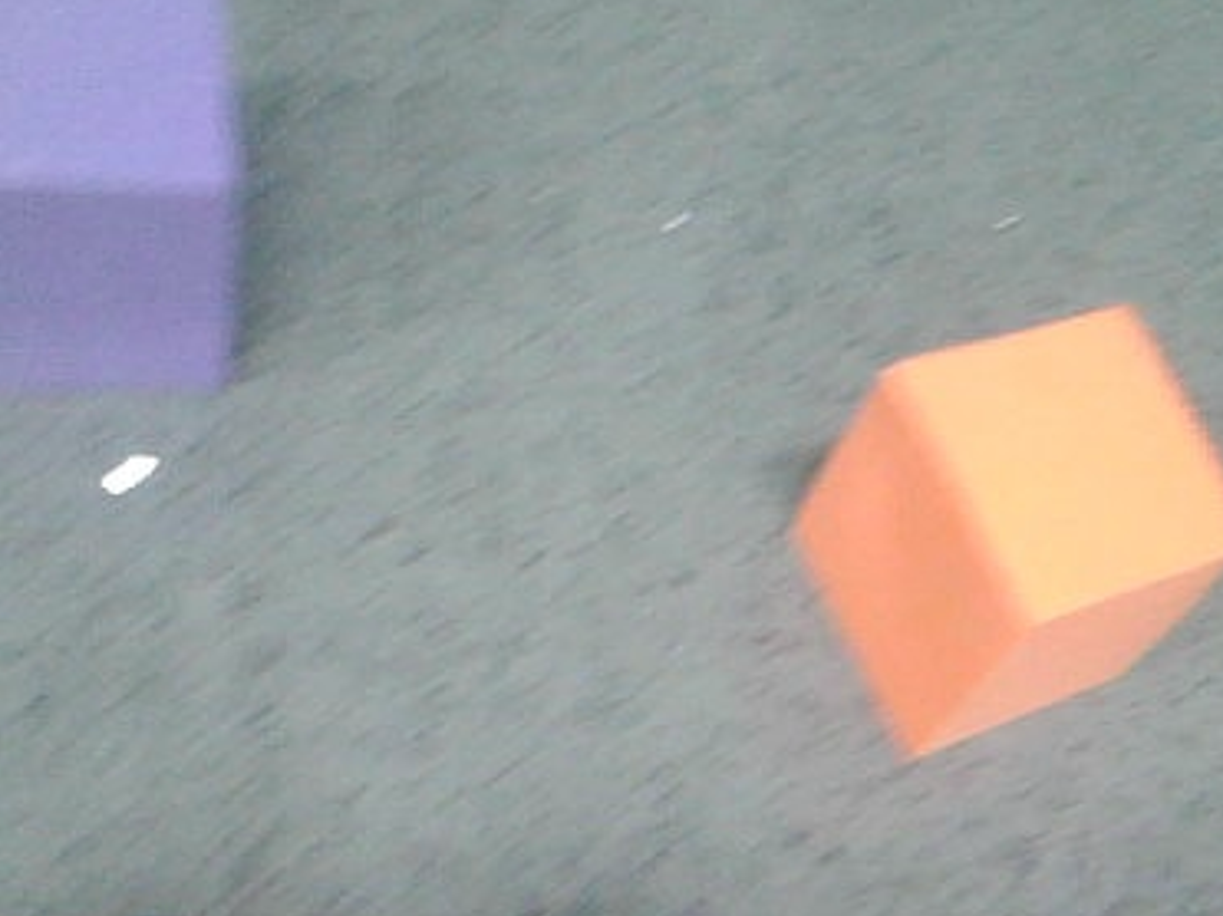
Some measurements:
To grasp the orange cube at (1026, 509), the gripper must open about 0.08 m.
In this image, the depth of the orange cube at (1026, 509) is roughly 0.30 m.
